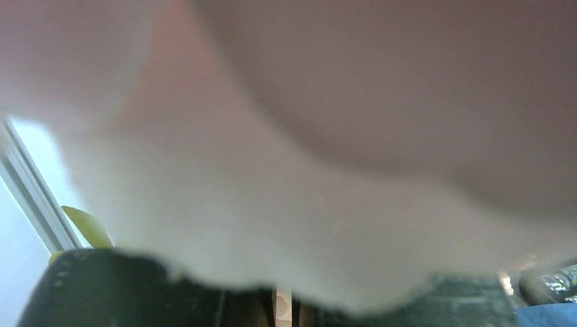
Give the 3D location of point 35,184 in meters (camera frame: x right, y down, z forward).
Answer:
(-0.361, 0.029, 0.416)

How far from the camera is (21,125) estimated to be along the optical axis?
1.321 feet

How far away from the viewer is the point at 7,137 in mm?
397

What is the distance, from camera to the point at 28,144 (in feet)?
1.351

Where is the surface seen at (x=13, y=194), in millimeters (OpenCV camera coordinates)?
(-370, 41, 392)

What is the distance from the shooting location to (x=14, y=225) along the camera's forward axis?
383 mm

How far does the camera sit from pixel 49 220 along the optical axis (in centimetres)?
43.2

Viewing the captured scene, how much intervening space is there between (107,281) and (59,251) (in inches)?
21.63

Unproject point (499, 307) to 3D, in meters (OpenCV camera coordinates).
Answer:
(0.022, 0.015, 0.030)

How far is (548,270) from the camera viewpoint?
0.558 metres

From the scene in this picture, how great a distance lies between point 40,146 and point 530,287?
872mm

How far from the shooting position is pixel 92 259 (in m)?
0.034

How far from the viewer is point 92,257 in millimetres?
34

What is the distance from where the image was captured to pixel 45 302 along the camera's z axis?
1.21 inches
